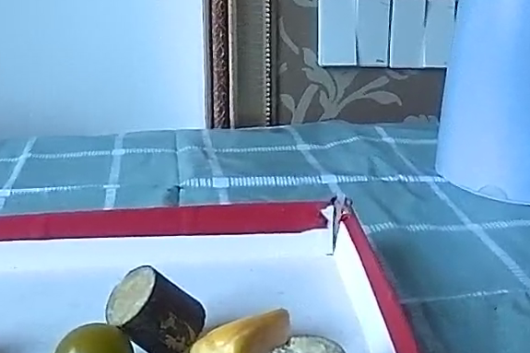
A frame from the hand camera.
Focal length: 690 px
<question>With the dark cut cylinder at (150, 308) in the right hand and the light blue kettle in the left, each pinched across its width, which hand has the smaller gap between its fingers, right arm or left arm?</question>
<answer>right arm</answer>
<question>If only a small saucer is free to put one down on, which would fit on it less easily, the light blue kettle or the dark cut cylinder at (150, 308)?</question>
<answer>the light blue kettle</answer>
<question>Would the light blue kettle have to move rightward in the picture to reach its centre?</question>
<answer>no</answer>
<question>To make the dark cut cylinder at (150, 308) as far from the camera as the light blue kettle, which way would the dark cut cylinder at (150, 308) need to move, away from the camera or toward the camera?</question>
<answer>away from the camera</answer>
<question>Could the gripper sweep through the whole left half of the photo and hit the dark cut cylinder at (150, 308)?</question>
<answer>yes</answer>
<question>If this photo were printed across a two-page spread, which page would the light blue kettle be on, left or right?</question>
<answer>right</answer>
